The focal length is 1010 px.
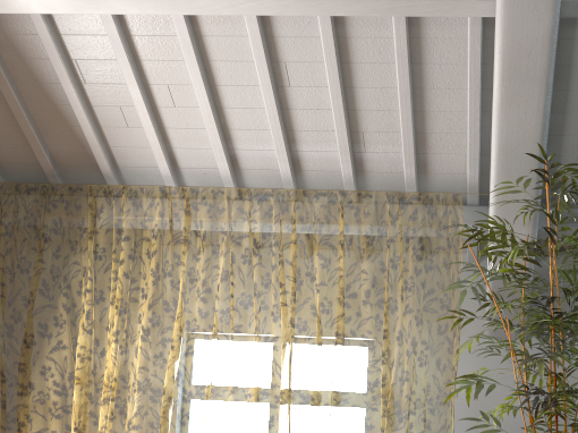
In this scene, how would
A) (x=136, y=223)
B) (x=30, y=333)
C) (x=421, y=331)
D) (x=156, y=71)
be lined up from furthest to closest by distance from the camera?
1. (x=30, y=333)
2. (x=136, y=223)
3. (x=421, y=331)
4. (x=156, y=71)

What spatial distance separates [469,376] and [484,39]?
1965mm

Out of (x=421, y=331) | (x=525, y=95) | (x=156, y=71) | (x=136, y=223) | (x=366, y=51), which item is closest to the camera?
(x=525, y=95)

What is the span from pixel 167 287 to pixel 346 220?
3.30 m

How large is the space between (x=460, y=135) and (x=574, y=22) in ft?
3.81

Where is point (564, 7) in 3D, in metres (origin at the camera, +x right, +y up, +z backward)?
(1.45, 1.10, -5.22)

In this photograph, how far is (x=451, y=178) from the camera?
22.5 feet

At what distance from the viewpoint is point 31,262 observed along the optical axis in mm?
17184

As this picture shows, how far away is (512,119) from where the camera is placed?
549 cm

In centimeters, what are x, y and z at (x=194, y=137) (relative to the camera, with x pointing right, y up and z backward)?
(-63, 53, -691)

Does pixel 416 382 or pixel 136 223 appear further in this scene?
pixel 136 223

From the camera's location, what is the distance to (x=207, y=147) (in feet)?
22.9

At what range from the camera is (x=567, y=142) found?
6.40 m

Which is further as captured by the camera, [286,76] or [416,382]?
[416,382]

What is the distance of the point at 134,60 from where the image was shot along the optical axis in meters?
6.40

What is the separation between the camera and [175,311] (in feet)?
51.9

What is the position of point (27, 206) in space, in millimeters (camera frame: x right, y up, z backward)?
(-4266, 142, -17084)

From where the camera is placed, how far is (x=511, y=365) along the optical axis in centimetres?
730

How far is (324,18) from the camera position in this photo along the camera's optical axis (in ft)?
19.0

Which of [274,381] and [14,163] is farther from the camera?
[274,381]

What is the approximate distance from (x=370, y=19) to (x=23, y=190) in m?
12.4

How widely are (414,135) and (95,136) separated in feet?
7.04

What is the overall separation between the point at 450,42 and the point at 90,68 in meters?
2.27
